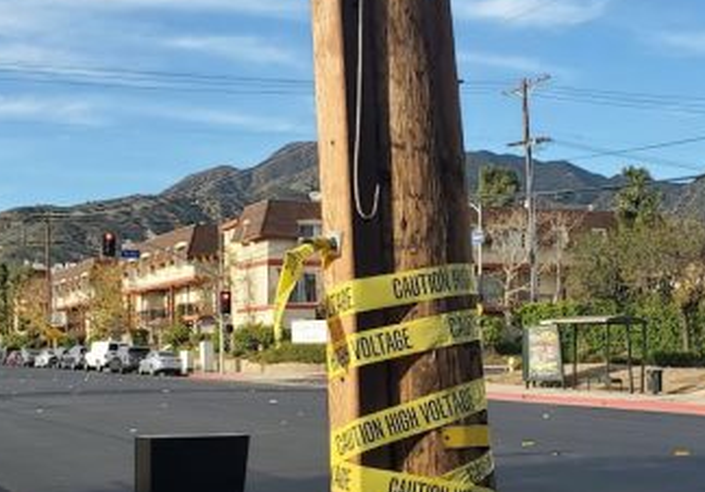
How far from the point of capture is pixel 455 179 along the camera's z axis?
10.4 feet

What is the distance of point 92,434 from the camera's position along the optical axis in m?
22.6

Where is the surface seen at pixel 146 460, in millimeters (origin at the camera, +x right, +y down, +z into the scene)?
(-927, 967, 5571)

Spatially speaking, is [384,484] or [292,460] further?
[292,460]

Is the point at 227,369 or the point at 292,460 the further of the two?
the point at 227,369

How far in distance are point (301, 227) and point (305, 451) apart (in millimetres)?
62057

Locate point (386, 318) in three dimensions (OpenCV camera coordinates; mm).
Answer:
(83, 180, 3041)

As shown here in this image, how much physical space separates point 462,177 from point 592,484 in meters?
11.5

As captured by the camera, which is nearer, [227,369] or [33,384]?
[33,384]

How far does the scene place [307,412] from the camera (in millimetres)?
28325

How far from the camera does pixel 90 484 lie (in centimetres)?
1494

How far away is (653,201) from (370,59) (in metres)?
73.5

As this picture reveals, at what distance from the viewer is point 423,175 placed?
3.12 m

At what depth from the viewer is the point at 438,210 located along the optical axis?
123 inches

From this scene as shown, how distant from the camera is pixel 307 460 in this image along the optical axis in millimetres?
17087

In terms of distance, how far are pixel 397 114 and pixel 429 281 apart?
1.43ft

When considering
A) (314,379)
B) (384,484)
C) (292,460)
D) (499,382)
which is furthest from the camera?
(314,379)

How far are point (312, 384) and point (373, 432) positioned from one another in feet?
155

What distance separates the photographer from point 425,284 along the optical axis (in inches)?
120

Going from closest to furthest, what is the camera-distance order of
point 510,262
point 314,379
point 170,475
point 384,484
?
point 384,484 < point 170,475 < point 314,379 < point 510,262

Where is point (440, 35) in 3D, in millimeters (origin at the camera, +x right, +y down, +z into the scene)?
(227, -537, 3199)

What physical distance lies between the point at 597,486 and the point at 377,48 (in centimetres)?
1147

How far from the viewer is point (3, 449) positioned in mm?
19910
